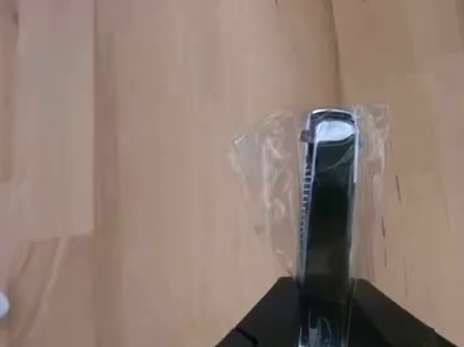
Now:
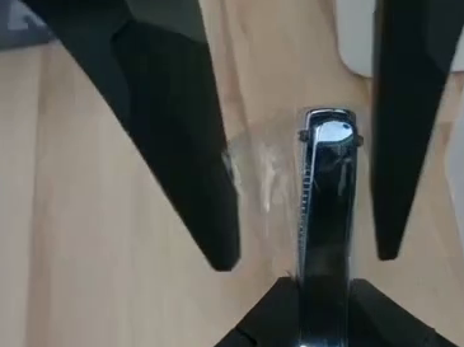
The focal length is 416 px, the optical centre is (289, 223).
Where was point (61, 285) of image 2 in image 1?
[130, 137]
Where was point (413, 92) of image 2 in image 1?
moved
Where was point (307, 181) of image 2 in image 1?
moved
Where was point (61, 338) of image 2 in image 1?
[132, 189]
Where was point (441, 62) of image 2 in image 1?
moved
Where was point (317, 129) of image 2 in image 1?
moved
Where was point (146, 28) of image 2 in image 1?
moved
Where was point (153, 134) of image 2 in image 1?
moved
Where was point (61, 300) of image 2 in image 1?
[130, 152]
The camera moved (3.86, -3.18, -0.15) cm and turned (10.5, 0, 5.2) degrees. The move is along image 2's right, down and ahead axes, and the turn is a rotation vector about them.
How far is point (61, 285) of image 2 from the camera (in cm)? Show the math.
Same point in image 1: (130, 137)
Lens distortion: small
Without the rotation = (130, 137) rotated by (-10.5, 0, -5.2) degrees = (129, 229)
Disparity in x = 129 − 61 = 68 px
Pixels from centre = 129 − 289 = -160 px
Depth = (focal length × move right − pixels from centre × move ahead) ÷ disparity = (416 × 3.86 − (-160) × (-0.15)) ÷ 68 = (1605.76 − 24) ÷ 68 = 1581.76 ÷ 68 = 23.3 cm
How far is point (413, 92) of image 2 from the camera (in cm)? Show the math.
Same point in image 1: it moved, so can't triangulate
Depth ≈ 7.3 cm
